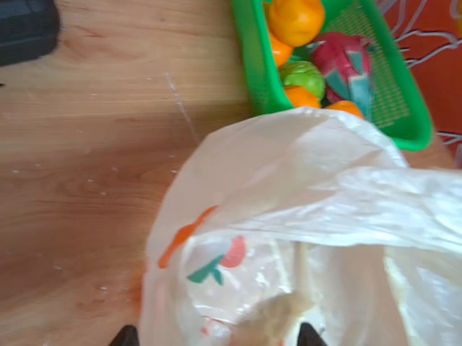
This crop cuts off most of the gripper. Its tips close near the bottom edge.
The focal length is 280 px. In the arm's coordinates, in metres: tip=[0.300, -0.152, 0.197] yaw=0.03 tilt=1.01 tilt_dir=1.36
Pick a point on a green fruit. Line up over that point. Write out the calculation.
Green fruit: pixel (302, 75)
Where the gripper would land: (137, 343)
Error right in the image ≈ 0.170 m
Error up in the image ≈ 0.296 m
Image right, in the arm's axes = (cos(yaw), sin(yaw)) = (cos(0.03), sin(0.03)) = (1.000, 0.030)
Image up, in the arm's axes = (-sin(yaw), cos(yaw)) = (-0.030, 1.000)
Move = error right × image right + error up × image up = 0.170 × (1.000, 0.030) + 0.296 × (-0.030, 1.000) = (0.161, 0.301) m
Goal = tip + move = (0.300, -0.152) + (0.161, 0.301) = (0.461, 0.149) m
Distance to move = √(0.161² + 0.301²) = 0.341 m
Lined up before the move (within 0.02 m)? 0.341 ≥ 0.02, so no
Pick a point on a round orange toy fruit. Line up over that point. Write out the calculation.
Round orange toy fruit: pixel (297, 14)
Where the gripper would land: (137, 343)
Error right in the image ≈ 0.147 m
Error up in the image ≈ 0.357 m
Image right, in the arm's axes = (cos(yaw), sin(yaw)) = (cos(0.03), sin(0.03)) = (1.000, 0.030)
Image up, in the arm's axes = (-sin(yaw), cos(yaw)) = (-0.030, 1.000)
Move = error right × image right + error up × image up = 0.147 × (1.000, 0.030) + 0.357 × (-0.030, 1.000) = (0.136, 0.361) m
Goal = tip + move = (0.300, -0.152) + (0.136, 0.361) = (0.436, 0.209) m
Distance to move = √(0.136² + 0.361²) = 0.386 m
Lined up before the move (within 0.02 m)? 0.386 ≥ 0.02, so no
